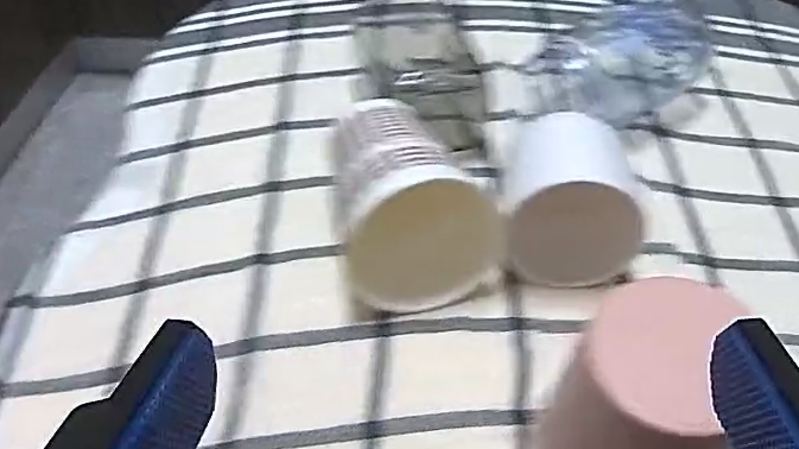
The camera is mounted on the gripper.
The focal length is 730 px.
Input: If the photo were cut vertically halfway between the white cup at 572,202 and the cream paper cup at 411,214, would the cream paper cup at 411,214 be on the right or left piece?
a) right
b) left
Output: b)
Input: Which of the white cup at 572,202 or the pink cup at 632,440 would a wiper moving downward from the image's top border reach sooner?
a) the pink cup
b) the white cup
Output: b)
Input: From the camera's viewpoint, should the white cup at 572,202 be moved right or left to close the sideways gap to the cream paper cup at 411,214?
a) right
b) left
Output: b)
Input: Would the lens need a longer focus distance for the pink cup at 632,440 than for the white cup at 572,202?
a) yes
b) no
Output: b)
